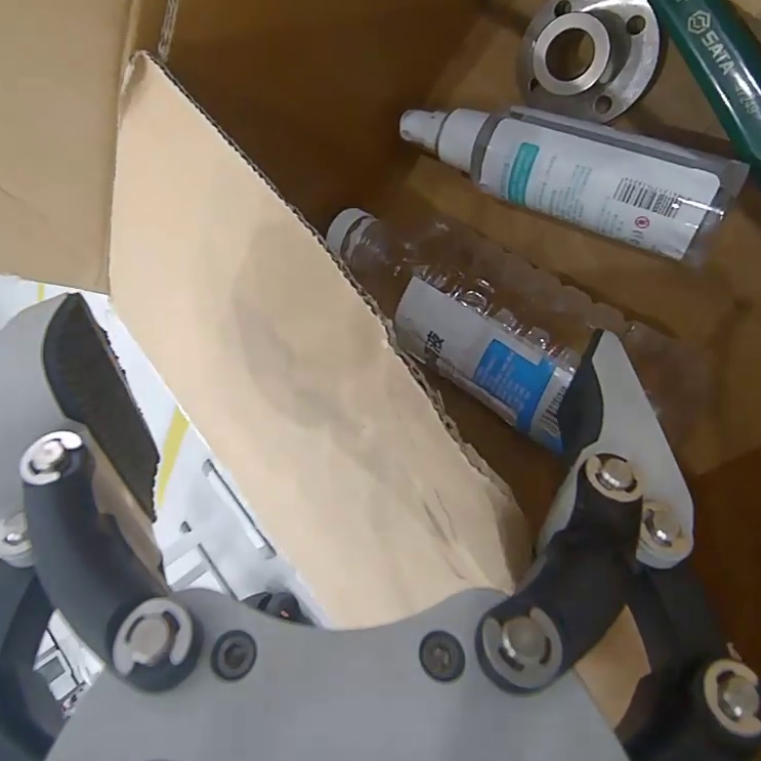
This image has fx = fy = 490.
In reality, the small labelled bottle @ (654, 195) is 3.6 cm wide.
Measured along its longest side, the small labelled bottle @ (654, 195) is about 13.5 cm.
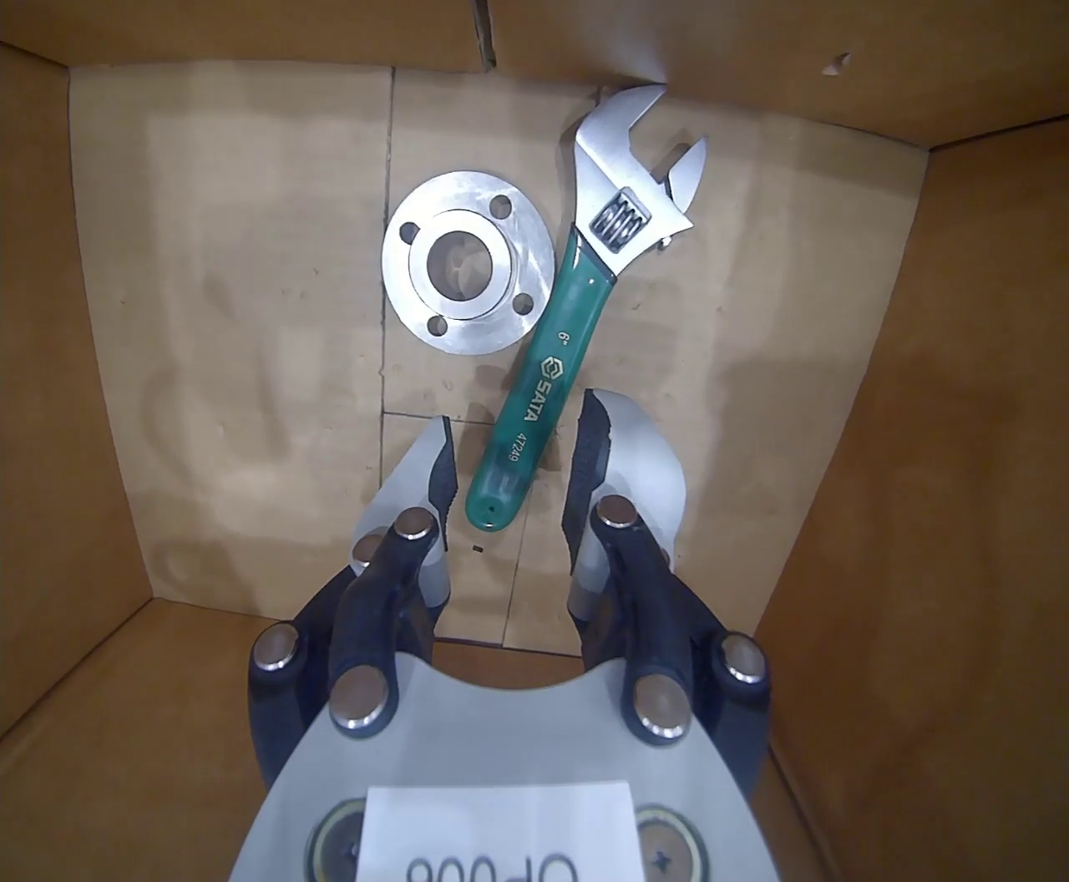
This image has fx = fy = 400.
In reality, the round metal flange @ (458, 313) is 5.3 cm wide.
